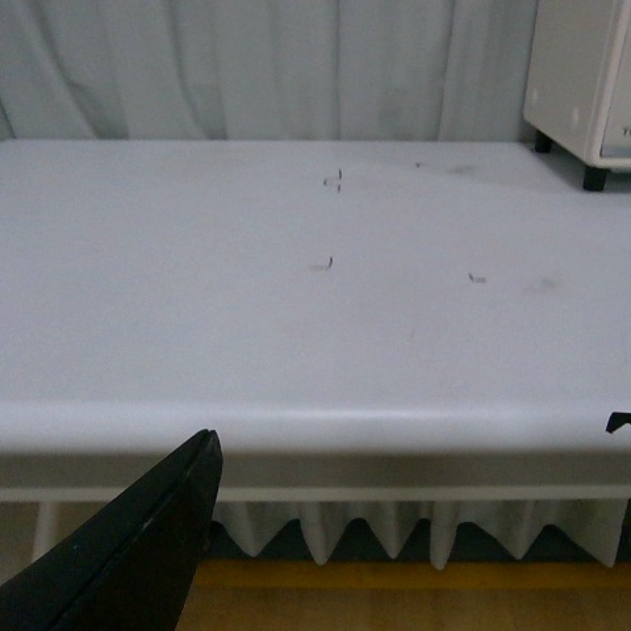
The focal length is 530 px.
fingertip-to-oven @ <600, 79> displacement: right 17.5 cm, up 2.9 cm, forward 38.9 cm
